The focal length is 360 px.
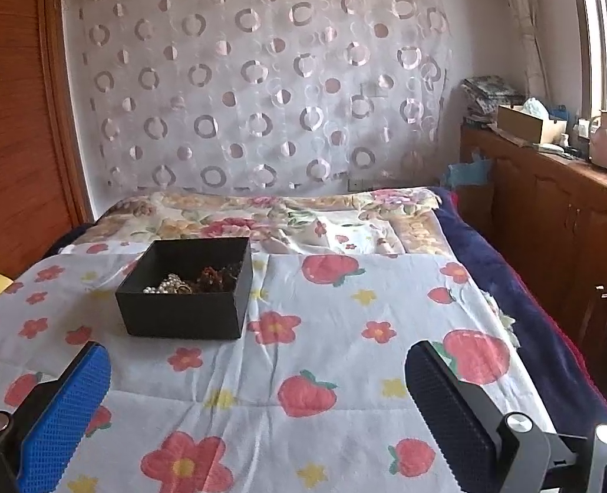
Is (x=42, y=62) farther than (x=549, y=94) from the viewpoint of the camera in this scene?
No

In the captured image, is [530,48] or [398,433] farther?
[530,48]

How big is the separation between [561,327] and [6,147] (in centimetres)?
217.1

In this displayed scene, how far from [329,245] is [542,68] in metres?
1.728

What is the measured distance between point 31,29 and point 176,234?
99.8cm

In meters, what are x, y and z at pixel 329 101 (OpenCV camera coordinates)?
(0.168, -0.858, 2.030)

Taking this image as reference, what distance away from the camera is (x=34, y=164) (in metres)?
1.011

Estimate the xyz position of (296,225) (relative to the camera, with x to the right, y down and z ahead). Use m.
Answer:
(-0.025, -0.072, 1.268)

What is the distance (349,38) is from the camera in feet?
6.089

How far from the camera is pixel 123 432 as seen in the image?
0.240 metres

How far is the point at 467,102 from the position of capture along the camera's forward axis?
201.1 cm

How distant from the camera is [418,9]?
176.3 cm

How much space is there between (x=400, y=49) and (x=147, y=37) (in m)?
1.526

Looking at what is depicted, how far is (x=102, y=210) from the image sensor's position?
2257 mm

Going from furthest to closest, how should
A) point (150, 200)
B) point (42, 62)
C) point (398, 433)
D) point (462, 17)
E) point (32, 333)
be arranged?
1. point (462, 17)
2. point (150, 200)
3. point (42, 62)
4. point (32, 333)
5. point (398, 433)

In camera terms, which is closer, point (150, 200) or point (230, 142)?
point (150, 200)

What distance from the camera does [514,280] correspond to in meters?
0.890

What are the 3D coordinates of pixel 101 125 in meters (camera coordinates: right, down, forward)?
(-1.298, -0.798, 2.001)

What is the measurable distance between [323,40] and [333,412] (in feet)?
6.808

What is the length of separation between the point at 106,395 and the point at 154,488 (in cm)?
11.2

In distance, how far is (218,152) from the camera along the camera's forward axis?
2141 mm

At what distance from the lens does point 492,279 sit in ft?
3.031

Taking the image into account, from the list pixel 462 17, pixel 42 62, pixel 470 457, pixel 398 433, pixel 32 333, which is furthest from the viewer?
pixel 462 17
